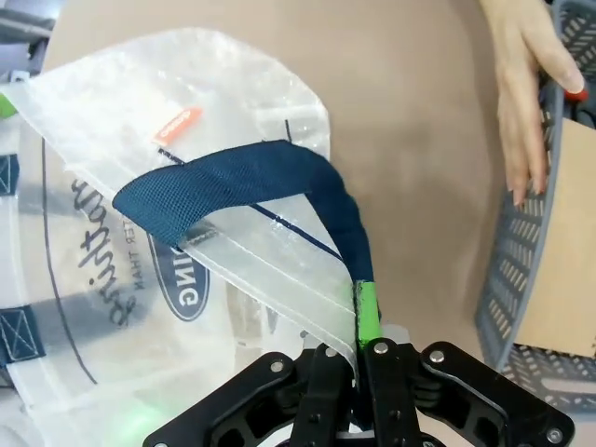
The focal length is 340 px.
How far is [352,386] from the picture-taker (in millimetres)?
99

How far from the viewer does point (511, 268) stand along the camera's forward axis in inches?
8.53

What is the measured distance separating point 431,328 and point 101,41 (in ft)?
2.067

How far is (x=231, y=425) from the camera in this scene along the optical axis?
0.269 feet

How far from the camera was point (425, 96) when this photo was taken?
30.3 centimetres

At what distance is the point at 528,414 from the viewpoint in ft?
0.209

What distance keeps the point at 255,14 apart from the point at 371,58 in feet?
0.518

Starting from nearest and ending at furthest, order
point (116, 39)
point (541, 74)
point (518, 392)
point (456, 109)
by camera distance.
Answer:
point (518, 392) → point (541, 74) → point (456, 109) → point (116, 39)

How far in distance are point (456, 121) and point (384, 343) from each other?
27.3cm

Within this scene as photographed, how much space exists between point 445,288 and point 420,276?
2.8cm

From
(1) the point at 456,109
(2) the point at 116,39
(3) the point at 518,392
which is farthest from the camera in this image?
(2) the point at 116,39

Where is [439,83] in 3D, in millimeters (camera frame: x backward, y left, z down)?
(-297, -147, -151)

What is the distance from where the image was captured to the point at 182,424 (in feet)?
0.255

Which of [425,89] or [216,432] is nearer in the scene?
[216,432]

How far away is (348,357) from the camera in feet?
0.341

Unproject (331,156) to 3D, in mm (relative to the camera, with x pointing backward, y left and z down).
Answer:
(-334, -39, -77)

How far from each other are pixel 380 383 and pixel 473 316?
0.866ft

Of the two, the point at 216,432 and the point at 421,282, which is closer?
the point at 216,432

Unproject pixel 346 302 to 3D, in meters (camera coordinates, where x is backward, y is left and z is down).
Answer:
(-0.125, -0.020, 0.026)

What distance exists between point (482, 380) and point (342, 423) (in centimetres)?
4.2

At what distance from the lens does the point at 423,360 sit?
0.308 feet

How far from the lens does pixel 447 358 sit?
0.303 ft

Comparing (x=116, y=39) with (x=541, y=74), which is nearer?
(x=541, y=74)
